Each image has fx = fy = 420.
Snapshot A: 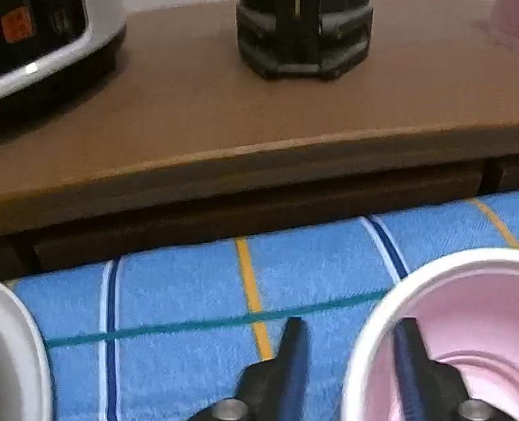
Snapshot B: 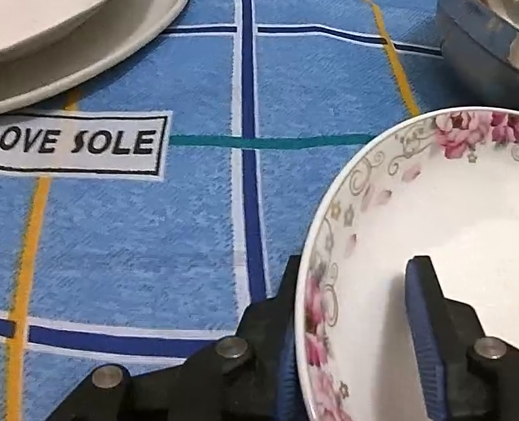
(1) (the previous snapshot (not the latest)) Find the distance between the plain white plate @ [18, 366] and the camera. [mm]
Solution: 187 millimetres.
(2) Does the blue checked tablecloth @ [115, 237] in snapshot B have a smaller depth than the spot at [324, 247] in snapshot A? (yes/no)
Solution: Yes.
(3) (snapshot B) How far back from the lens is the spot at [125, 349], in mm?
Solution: 117 millimetres.
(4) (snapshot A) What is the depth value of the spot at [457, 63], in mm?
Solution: 326 millimetres.
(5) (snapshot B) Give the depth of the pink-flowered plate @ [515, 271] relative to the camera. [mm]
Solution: 129 millimetres.
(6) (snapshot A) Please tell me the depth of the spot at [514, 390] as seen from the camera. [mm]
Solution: 131 millimetres.
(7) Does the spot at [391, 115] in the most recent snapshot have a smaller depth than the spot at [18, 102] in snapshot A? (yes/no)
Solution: Yes.
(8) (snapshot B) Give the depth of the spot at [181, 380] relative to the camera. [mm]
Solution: 78 millimetres.
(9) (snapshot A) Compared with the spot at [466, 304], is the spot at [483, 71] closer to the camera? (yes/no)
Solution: No.
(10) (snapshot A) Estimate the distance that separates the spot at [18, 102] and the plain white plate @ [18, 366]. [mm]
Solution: 186 millimetres.
